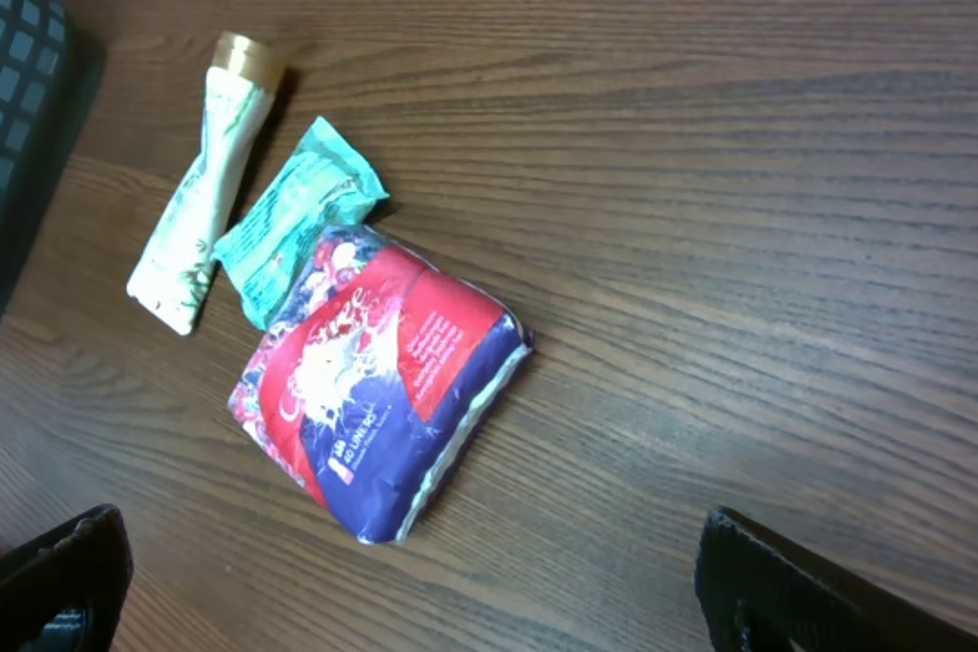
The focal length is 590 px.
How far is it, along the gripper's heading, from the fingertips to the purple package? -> 18.1 centimeters
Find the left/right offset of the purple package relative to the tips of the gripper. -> Left: 1.0 centimeters
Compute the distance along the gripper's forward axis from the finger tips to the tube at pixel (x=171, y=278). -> 32.9 centimeters
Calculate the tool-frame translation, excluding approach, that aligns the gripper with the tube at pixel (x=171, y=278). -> Left: 17.6 centimeters, down: 7.6 centimeters
